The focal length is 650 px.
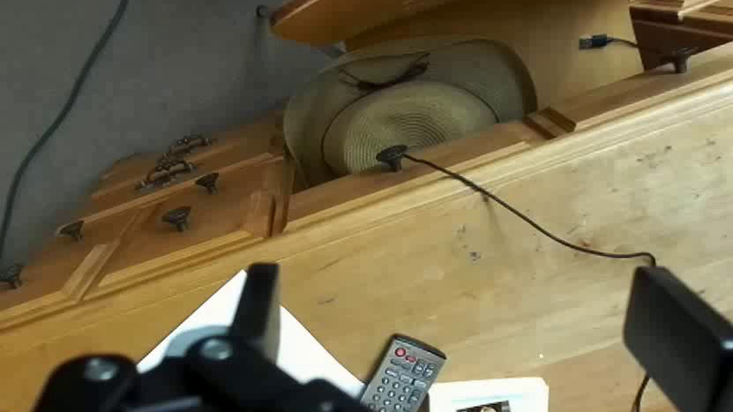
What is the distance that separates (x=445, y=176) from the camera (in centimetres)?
54.6

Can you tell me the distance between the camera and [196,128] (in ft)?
4.04

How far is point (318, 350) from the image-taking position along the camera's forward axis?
562 millimetres

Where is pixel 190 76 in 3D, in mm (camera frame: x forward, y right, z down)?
(1199, -331, -243)

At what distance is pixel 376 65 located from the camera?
2.739 feet

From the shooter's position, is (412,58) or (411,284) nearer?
(411,284)

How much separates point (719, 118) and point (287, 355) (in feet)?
1.30

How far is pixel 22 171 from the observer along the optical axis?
123.6 cm

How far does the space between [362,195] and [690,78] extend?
293mm

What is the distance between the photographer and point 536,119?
625 mm

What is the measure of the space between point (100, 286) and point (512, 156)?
1.243 ft

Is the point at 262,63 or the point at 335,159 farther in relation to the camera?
the point at 262,63

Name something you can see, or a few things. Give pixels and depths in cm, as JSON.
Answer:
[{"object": "hat", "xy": [409, 114], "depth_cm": 75.0}, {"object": "chair seat", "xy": [576, 31], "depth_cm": 83.3}]

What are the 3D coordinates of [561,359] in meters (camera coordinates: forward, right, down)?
(0.584, 0.172, 0.137)

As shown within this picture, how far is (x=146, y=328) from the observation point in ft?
1.79

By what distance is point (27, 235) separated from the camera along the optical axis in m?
1.28

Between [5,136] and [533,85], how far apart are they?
3.211ft

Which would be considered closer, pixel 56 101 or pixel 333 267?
pixel 333 267
